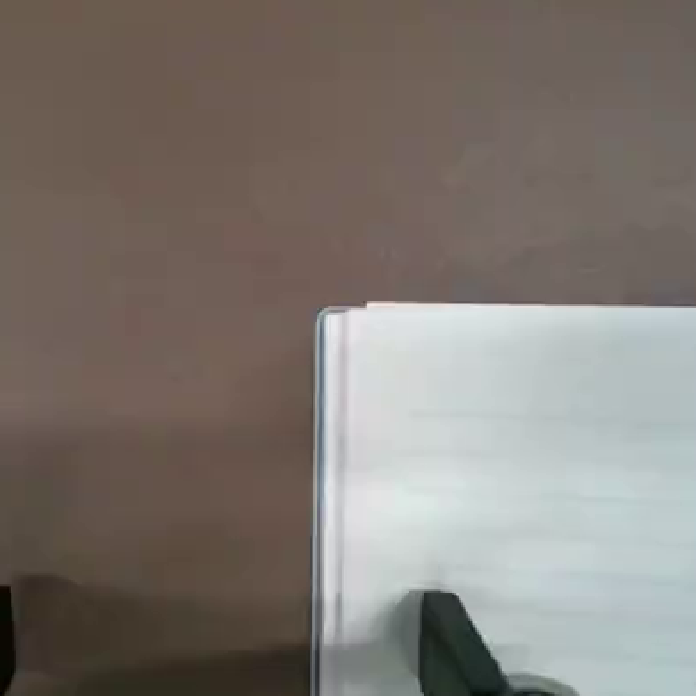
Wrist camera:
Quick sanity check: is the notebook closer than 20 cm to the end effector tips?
Yes
